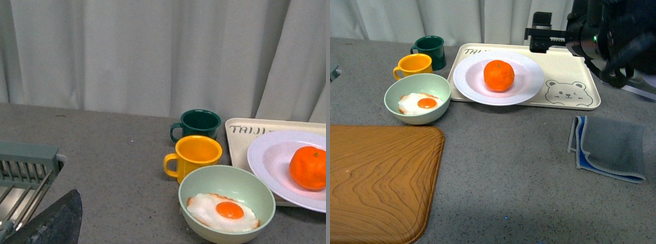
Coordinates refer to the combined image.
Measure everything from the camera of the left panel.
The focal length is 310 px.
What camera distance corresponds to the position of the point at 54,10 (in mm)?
636

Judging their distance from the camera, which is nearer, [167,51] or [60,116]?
[167,51]

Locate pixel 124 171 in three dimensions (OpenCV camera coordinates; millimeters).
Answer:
(-68, 89, 546)

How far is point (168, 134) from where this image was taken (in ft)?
2.16

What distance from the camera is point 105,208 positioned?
18.20 inches

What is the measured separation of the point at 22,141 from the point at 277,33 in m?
0.56

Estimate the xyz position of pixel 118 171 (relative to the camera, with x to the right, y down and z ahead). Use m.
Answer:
(-0.079, 0.090, 0.543)

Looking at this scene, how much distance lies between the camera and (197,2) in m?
0.60

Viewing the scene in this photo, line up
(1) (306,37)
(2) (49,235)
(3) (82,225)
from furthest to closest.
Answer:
1. (1) (306,37)
2. (3) (82,225)
3. (2) (49,235)

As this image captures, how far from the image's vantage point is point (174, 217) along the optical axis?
0.45m

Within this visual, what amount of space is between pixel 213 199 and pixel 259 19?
0.35 metres

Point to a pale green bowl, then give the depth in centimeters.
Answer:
(196, 185), 45.4 centimeters

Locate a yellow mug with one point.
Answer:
(193,157)

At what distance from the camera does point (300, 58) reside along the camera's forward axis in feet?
1.99

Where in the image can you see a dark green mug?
[199, 123]

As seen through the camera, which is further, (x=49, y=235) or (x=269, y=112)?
(x=269, y=112)

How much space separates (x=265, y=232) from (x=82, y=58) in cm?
51.6

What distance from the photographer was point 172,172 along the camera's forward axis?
1.663 feet

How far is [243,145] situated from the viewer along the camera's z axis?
0.62m

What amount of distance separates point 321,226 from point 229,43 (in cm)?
37.4
